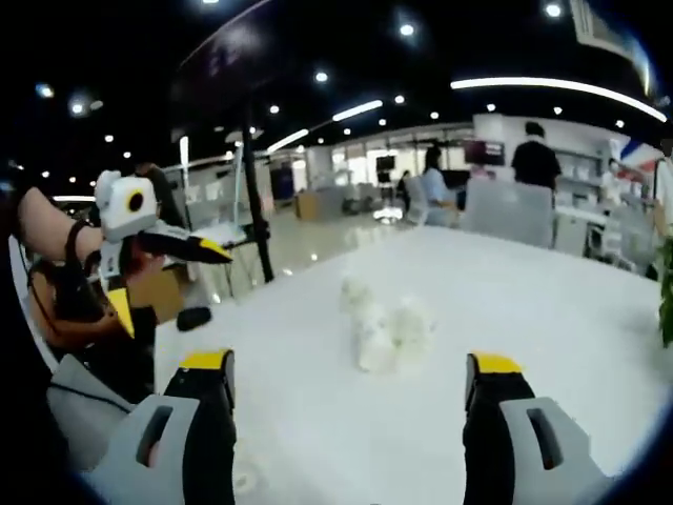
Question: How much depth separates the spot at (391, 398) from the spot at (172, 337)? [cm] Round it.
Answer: 12 cm

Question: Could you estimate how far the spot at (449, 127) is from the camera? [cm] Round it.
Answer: 438 cm

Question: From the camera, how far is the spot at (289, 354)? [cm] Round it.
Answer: 34 cm

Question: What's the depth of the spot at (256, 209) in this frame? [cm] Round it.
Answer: 66 cm

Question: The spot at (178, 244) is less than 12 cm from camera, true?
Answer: nope

